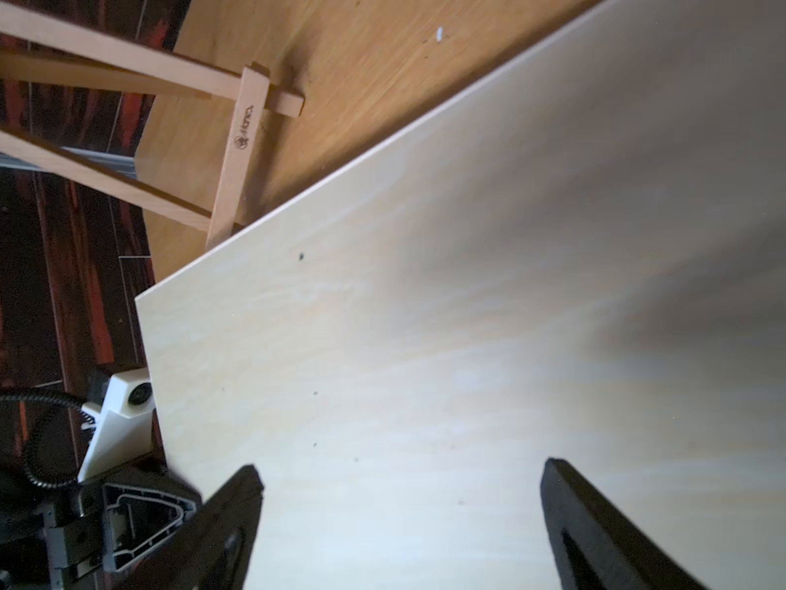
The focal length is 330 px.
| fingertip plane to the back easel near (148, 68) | 246mm. |
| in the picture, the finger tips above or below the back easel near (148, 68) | Below. |
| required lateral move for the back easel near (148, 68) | Left. |
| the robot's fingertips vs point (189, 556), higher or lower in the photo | Higher. |
